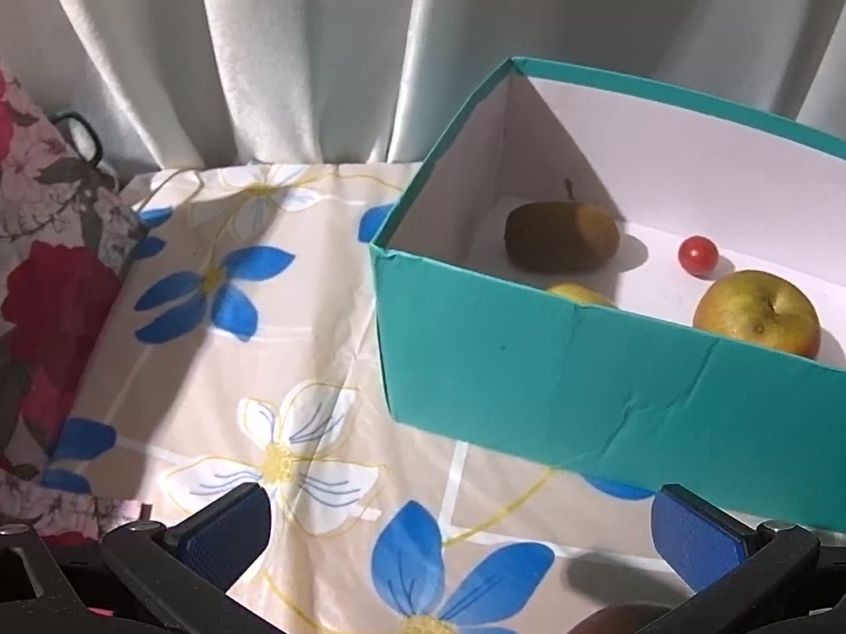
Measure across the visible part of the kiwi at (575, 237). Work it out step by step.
Real span ≈ 7.1 cm
Opposite edges: (504, 237), (620, 237)
Span in the image = 620 − 504 = 116 px
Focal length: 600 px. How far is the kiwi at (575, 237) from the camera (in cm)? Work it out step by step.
Depth = focal length × real span / span in the image = 600 × 7.1 / 116 = 36.7 cm
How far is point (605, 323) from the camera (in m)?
0.197
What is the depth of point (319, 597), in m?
0.231
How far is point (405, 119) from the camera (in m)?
0.414
